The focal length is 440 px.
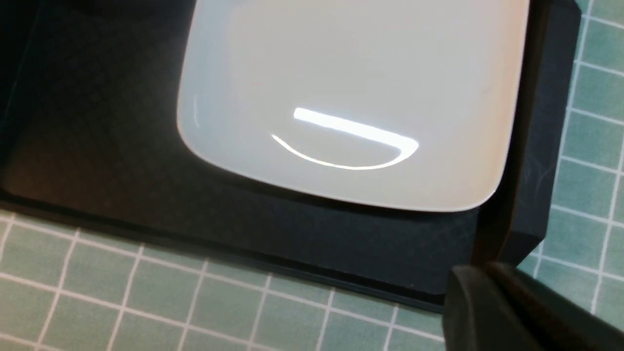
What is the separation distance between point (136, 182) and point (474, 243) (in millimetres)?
254

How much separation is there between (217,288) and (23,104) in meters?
0.198

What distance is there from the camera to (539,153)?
30.9cm

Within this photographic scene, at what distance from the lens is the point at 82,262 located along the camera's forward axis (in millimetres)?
321

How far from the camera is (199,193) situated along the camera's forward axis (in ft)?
1.076

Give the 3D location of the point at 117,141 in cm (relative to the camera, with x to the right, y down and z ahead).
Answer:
(-15.1, -3.1, 32.9)

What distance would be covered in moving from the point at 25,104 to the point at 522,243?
1.215 feet

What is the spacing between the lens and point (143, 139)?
0.330 metres

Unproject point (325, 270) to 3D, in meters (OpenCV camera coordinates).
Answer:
(0.003, 0.064, 0.325)

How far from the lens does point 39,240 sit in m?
0.320

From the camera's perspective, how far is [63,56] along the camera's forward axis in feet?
1.092

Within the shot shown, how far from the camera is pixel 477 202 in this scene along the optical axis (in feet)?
1.010

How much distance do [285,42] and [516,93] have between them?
0.174m

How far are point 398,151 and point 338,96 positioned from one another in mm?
61

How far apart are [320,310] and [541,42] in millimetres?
253

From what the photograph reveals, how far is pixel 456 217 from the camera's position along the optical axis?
331mm

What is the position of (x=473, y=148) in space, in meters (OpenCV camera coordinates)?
(0.112, -0.026, 0.326)

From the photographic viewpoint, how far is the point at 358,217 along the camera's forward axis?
33.0 cm
